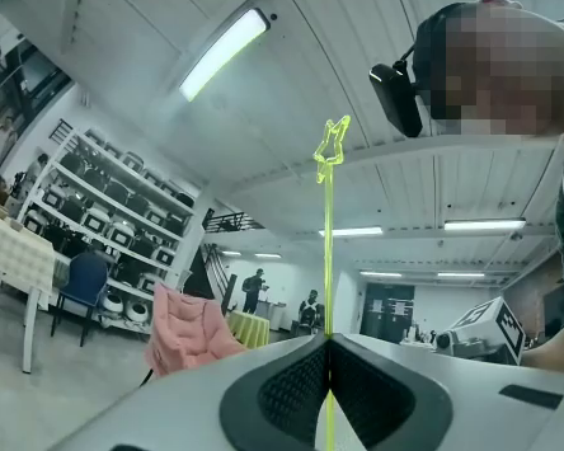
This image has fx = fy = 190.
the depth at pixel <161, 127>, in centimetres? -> 271 cm.
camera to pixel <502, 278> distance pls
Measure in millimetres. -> Looks like 2964 mm.
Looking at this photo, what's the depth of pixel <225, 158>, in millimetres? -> 3075 mm.
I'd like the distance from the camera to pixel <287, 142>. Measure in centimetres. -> About 244 cm from the camera.
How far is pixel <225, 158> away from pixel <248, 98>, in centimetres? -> Best guess: 123 cm.
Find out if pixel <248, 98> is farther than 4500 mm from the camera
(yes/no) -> no
